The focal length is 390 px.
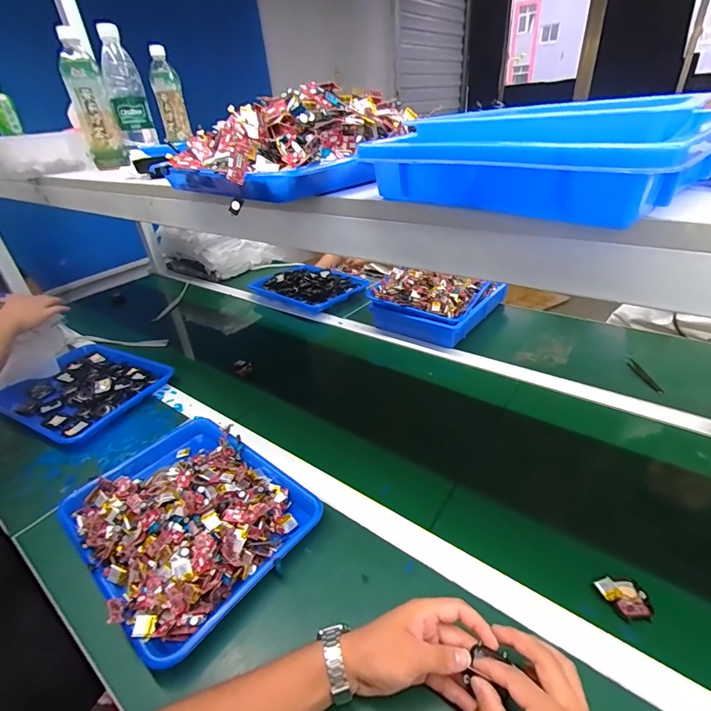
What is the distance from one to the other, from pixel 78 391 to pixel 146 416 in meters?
0.184

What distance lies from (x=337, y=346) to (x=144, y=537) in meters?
1.466

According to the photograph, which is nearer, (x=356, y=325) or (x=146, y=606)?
(x=146, y=606)

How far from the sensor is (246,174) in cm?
32.0

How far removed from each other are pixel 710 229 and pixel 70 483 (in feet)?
2.729

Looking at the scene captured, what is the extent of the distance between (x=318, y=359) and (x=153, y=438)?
1427mm

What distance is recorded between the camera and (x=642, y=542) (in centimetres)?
105.0

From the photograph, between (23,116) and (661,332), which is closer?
(661,332)

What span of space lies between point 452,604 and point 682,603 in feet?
0.860

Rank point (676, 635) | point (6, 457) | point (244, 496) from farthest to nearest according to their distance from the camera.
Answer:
point (6, 457) → point (244, 496) → point (676, 635)

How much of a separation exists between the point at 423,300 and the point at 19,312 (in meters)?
0.838

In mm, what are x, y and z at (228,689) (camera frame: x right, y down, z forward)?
(-114, 299, 354)

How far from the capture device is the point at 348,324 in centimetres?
101.2

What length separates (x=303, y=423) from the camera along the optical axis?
29.85 inches

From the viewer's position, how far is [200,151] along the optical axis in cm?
38.8

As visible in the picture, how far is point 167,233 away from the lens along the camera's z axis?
1.358 m

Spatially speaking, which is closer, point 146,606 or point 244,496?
point 146,606

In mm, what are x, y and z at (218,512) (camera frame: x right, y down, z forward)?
(-180, 206, 518)

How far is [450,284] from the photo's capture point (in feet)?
3.226

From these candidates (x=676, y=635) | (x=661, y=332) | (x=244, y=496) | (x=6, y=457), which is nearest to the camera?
(x=676, y=635)

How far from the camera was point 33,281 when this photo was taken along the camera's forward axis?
5.401 feet

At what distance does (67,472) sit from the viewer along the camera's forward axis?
66.5cm

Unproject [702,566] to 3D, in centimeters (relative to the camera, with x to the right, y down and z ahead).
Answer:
(93.0, 56.5, 105.6)
